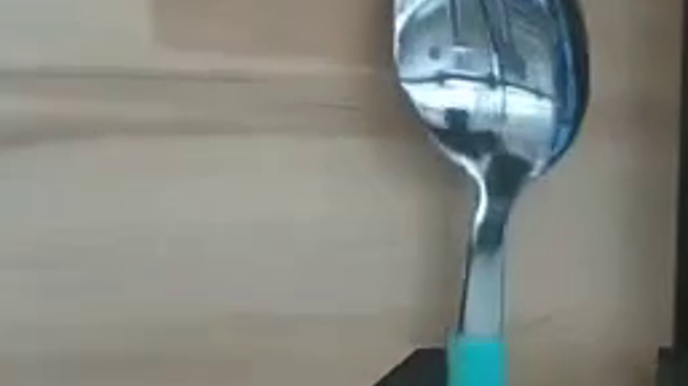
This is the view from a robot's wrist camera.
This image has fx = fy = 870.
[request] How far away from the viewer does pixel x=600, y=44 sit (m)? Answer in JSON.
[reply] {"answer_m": 0.175}
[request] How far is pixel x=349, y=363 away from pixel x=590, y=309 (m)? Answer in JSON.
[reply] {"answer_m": 0.052}
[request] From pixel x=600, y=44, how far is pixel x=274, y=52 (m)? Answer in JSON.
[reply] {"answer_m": 0.067}
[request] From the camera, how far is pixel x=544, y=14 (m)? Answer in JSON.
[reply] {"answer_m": 0.157}
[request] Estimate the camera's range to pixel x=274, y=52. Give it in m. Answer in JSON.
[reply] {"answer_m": 0.156}
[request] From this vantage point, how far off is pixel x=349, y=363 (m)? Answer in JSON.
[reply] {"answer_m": 0.159}
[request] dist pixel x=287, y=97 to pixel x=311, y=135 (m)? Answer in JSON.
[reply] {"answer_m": 0.008}
